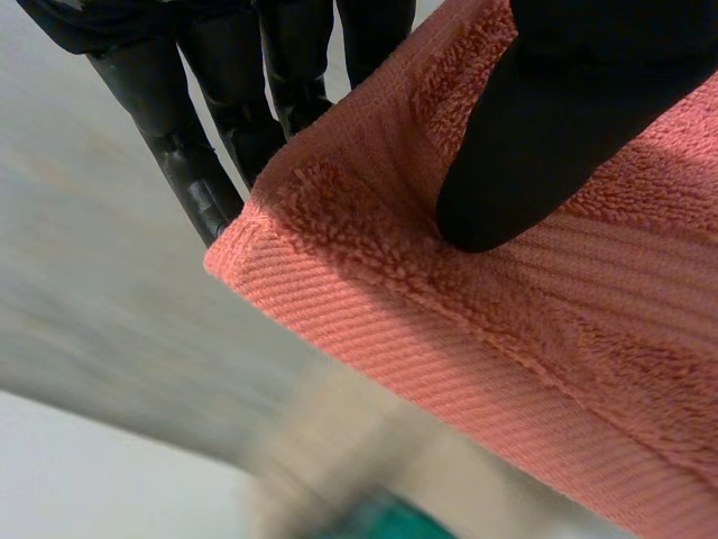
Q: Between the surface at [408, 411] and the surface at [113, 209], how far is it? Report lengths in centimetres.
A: 46.3 centimetres
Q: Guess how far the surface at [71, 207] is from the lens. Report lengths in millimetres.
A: 534 millimetres
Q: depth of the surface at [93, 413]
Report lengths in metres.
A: 0.566 metres
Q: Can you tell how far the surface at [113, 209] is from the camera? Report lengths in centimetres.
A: 54.7 centimetres
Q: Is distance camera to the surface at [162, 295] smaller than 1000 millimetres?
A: Yes
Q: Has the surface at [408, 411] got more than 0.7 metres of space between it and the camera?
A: No
